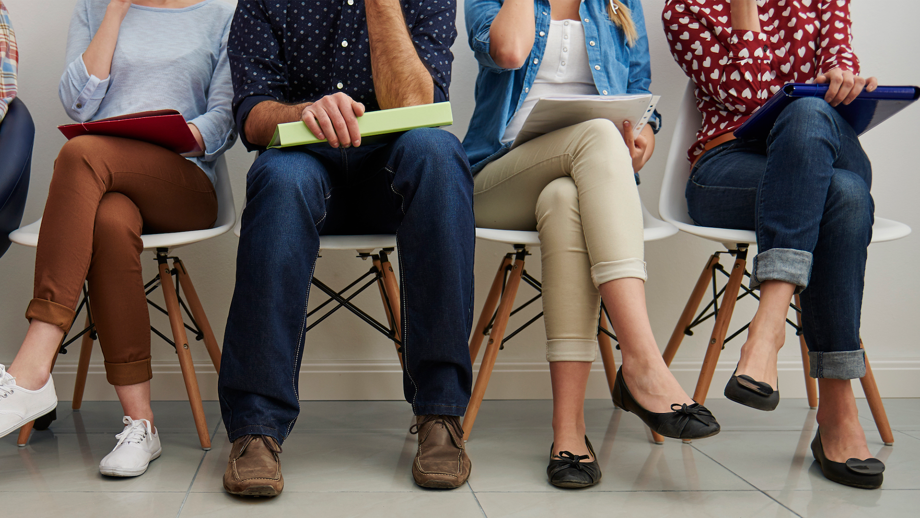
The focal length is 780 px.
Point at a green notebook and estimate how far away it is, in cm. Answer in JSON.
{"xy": [372, 123], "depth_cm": 137.1}
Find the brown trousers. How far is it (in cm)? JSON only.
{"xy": [112, 239], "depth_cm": 143.9}
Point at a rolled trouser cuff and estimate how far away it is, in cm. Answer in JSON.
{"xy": [782, 267], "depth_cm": 138.4}
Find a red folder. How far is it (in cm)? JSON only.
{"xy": [141, 130], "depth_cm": 149.3}
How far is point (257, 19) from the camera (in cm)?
160.9
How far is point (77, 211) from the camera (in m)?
1.386
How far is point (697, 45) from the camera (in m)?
1.819
